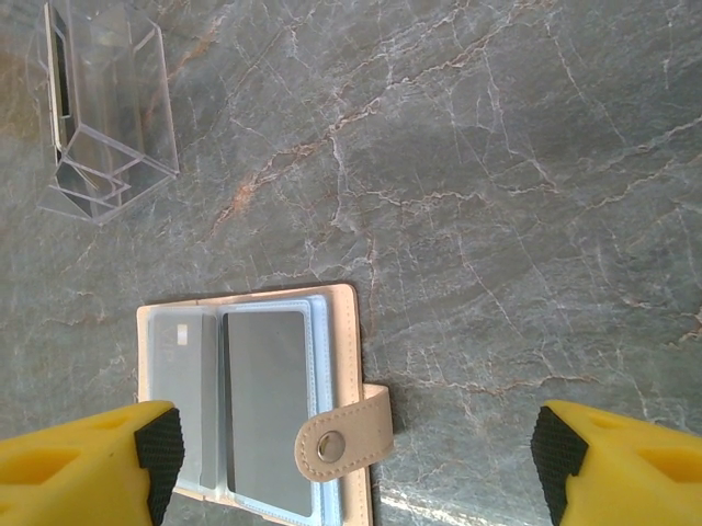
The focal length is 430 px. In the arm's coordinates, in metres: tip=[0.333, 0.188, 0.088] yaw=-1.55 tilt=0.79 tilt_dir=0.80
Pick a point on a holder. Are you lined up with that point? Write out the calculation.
Holder: pixel (349, 351)
Going straight down, the gripper lands at: (473, 371)
Error right in the image ≈ -0.051 m
Error up in the image ≈ 0.003 m
Image right, in the arm's axes = (cos(yaw), sin(yaw)) = (cos(-1.55), sin(-1.55)) = (0.021, -1.000)
Image up, in the arm's axes = (-sin(yaw), cos(yaw)) = (1.000, 0.021)
Move = error right · image right + error up · image up = -0.051 · (0.021, -1.000) + 0.003 · (1.000, 0.021) = (0.002, 0.051) m
New position = tip + move = (0.333, 0.188) + (0.002, 0.051) = (0.335, 0.239) m
Length of the move = √(0.002² + 0.051²) = 0.051 m
Lined up (within 0.02 m)? 0.051 ≥ 0.02, so no
